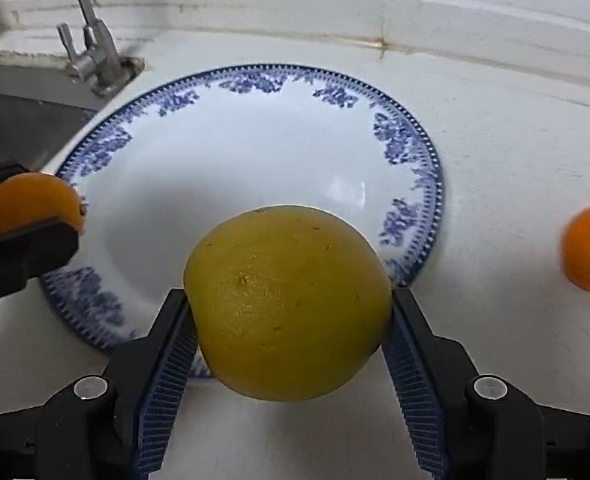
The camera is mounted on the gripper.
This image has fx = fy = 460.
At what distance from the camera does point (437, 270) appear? 206 millimetres
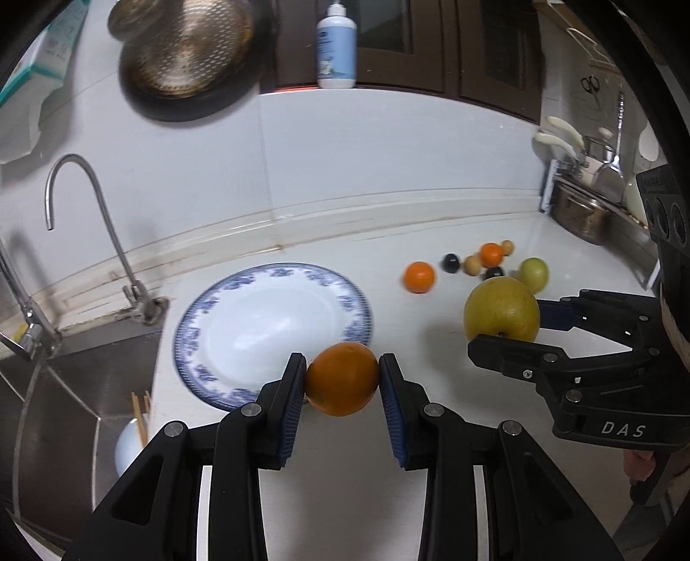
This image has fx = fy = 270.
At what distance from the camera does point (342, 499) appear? 148 millimetres
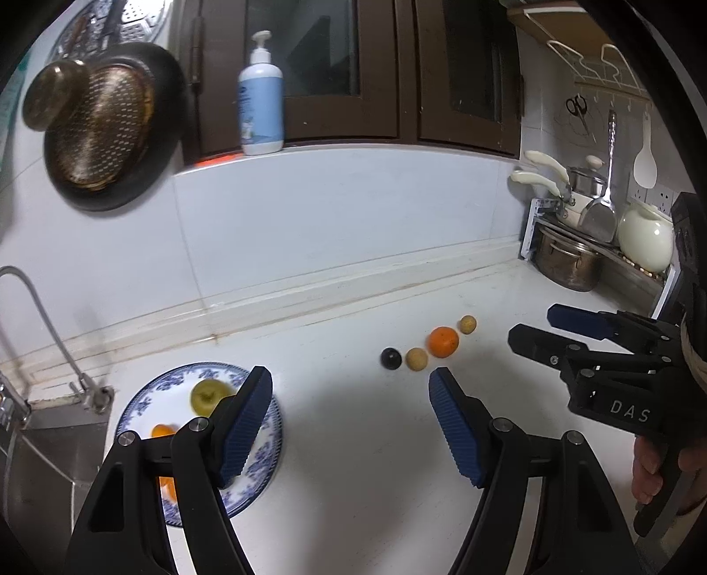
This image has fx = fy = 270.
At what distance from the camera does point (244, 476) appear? 203 millimetres
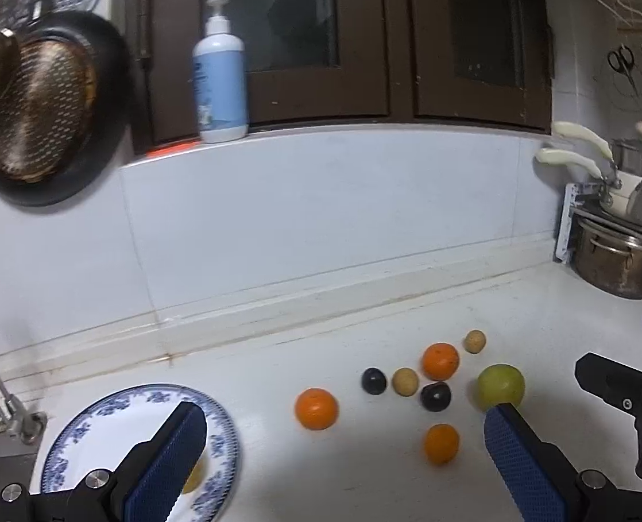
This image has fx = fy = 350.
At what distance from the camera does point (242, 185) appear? 406 millimetres
